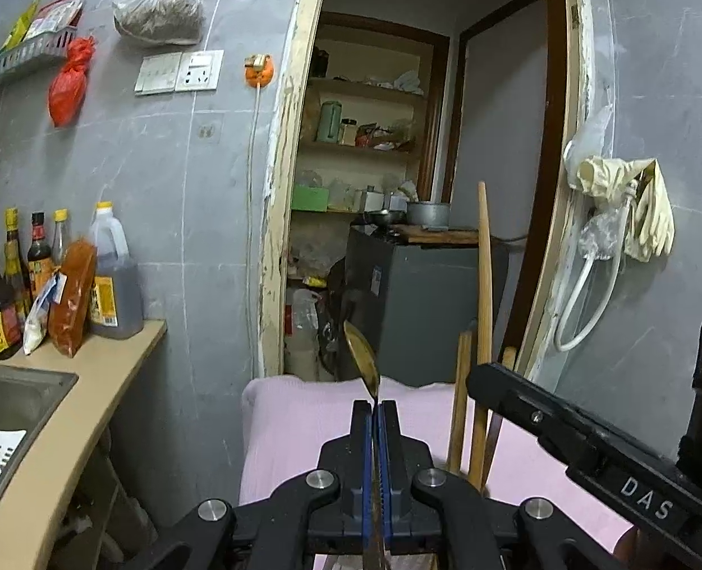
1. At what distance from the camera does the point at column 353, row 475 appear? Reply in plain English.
The depth is 79 mm.
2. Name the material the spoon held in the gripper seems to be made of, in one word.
Metal
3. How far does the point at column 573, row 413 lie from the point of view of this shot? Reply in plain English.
Roughly 102 mm.
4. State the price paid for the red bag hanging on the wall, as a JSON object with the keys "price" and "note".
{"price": null, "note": "The photo doesn't show what was paid for it, so I can't tell."}
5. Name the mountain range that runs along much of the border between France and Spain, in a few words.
The Pyrenees
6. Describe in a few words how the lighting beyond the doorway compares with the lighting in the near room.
Dimmer beyond the doorway
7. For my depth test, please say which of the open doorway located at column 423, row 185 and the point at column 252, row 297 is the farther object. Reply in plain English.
The more distant is the open doorway located at column 423, row 185.
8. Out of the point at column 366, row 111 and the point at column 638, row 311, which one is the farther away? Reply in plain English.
The point at column 366, row 111 is more distant.
